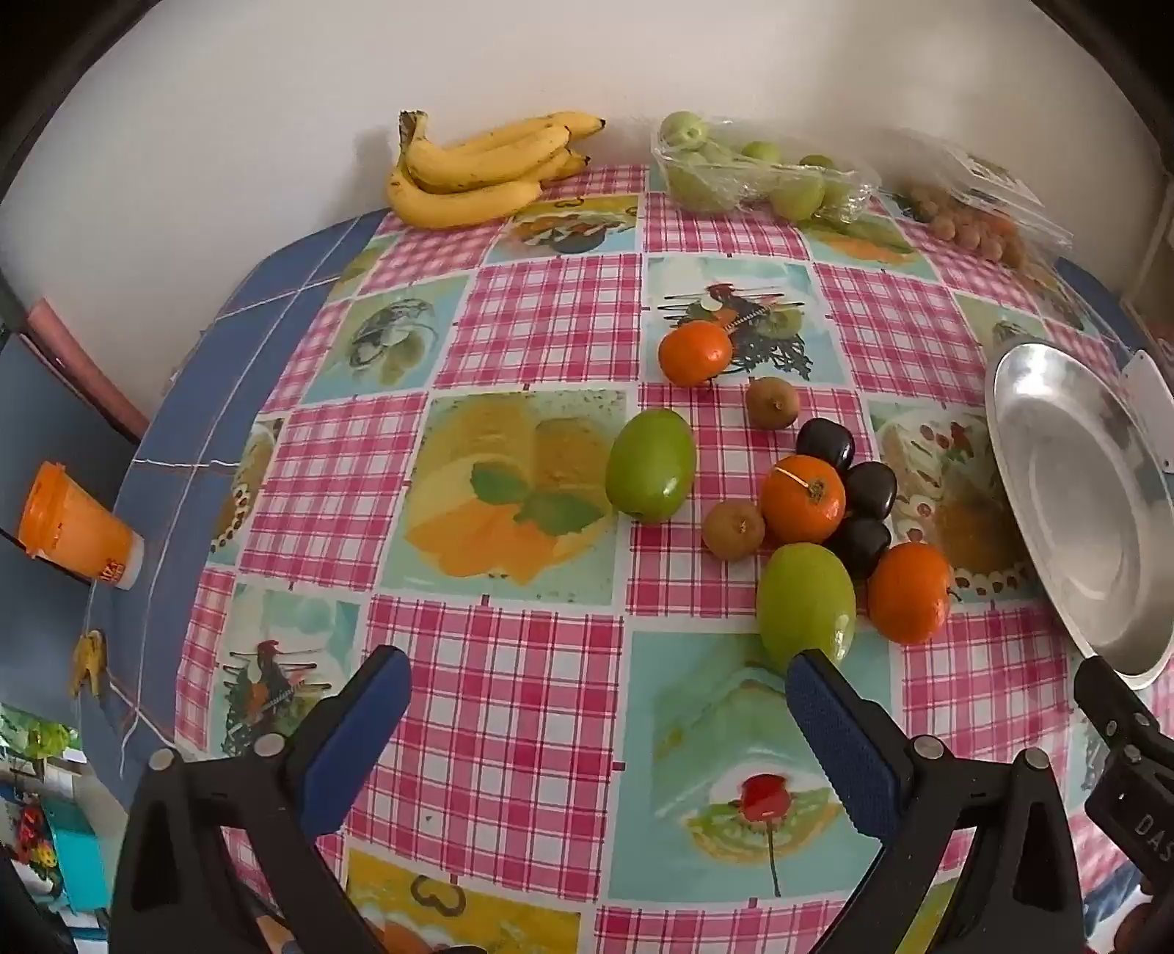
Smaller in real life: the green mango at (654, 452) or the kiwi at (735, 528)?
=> the kiwi
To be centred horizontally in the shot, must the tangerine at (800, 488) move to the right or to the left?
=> left
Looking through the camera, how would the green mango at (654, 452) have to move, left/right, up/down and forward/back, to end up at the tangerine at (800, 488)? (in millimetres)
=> right by 56 mm / down by 15 mm / back by 16 mm
